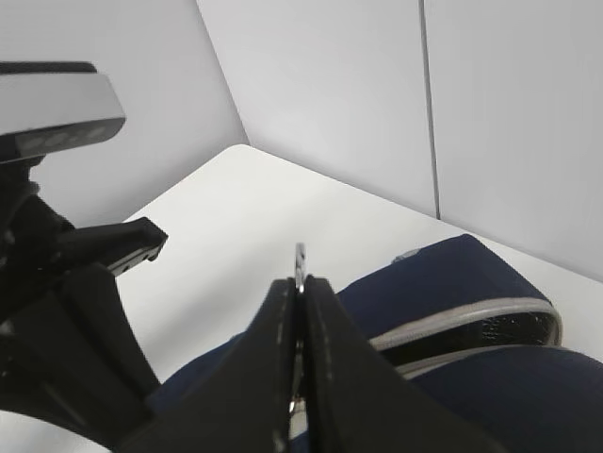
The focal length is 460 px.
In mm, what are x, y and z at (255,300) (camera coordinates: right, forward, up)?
(-55, 533, -105)

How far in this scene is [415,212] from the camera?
565 millimetres

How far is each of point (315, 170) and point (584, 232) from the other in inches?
14.89

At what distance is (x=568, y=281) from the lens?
1.451 ft

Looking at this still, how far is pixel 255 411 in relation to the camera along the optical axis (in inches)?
2.54

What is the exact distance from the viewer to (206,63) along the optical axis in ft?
2.419

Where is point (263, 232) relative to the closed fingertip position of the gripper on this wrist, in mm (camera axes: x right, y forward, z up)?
(-53, 498, -6)

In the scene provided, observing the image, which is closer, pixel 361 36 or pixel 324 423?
pixel 324 423

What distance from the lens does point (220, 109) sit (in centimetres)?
78.6

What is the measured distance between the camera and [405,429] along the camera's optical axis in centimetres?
5.9

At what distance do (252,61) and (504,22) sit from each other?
37.9cm

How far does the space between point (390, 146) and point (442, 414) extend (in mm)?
487

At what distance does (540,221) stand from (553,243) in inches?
1.05

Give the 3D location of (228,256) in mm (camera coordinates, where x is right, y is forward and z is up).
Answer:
(-98, 603, -61)

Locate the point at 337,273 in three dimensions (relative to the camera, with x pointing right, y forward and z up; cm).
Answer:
(3.9, 52.8, -7.3)

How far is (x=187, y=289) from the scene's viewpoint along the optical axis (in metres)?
0.578

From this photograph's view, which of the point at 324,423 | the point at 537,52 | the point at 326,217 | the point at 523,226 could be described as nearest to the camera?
the point at 324,423

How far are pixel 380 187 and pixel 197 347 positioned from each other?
295 millimetres

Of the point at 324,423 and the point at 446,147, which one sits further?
the point at 446,147

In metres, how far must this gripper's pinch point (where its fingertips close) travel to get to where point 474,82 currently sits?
0.343

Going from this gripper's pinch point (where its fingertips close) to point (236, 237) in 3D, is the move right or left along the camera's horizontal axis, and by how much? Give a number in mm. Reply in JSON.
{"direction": "left", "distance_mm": 89}

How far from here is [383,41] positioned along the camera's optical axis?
17.66 inches

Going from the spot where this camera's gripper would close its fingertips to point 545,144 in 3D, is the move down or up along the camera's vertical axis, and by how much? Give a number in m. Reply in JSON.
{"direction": "up", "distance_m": 0.079}

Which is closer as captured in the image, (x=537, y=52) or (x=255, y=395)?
(x=255, y=395)

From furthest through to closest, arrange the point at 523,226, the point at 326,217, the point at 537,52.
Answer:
the point at 326,217, the point at 523,226, the point at 537,52

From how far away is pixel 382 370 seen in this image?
0.076 meters

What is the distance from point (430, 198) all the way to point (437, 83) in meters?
0.151
